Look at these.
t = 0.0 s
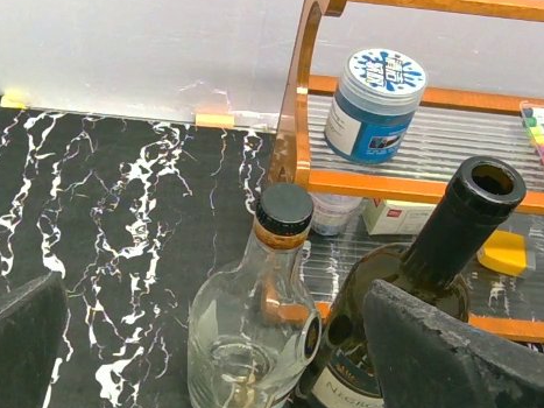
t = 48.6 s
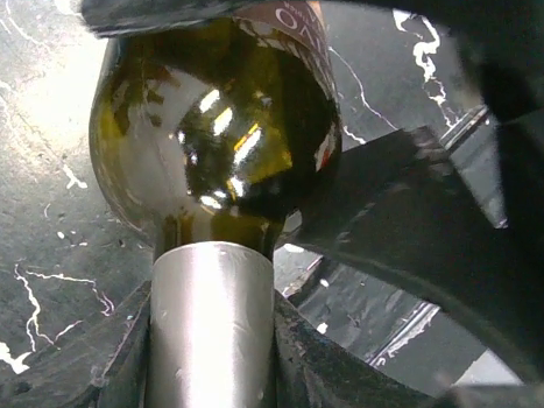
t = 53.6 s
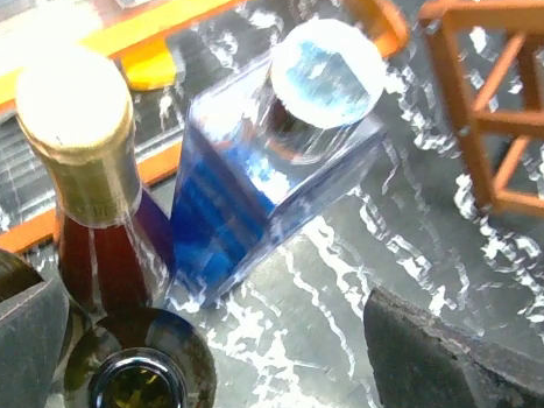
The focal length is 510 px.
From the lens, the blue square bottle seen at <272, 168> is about 17.4 cm away.
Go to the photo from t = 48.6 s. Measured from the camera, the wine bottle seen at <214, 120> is 11.7 cm away.
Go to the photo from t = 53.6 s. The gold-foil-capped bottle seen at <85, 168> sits 12.7 cm from the camera.
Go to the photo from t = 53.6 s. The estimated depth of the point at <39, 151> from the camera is 12.2 cm.
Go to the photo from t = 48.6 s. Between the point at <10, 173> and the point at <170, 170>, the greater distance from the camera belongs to the point at <10, 173>.
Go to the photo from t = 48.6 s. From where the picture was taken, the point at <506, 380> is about 35.7 cm away.
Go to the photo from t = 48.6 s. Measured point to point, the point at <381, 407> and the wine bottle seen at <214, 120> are 7.6 cm apart.
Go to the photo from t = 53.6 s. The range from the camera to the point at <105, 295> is 24.4 cm.
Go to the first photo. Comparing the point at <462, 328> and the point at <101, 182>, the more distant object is the point at <101, 182>.
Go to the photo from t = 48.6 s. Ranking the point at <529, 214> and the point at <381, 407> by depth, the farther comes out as the point at <529, 214>.
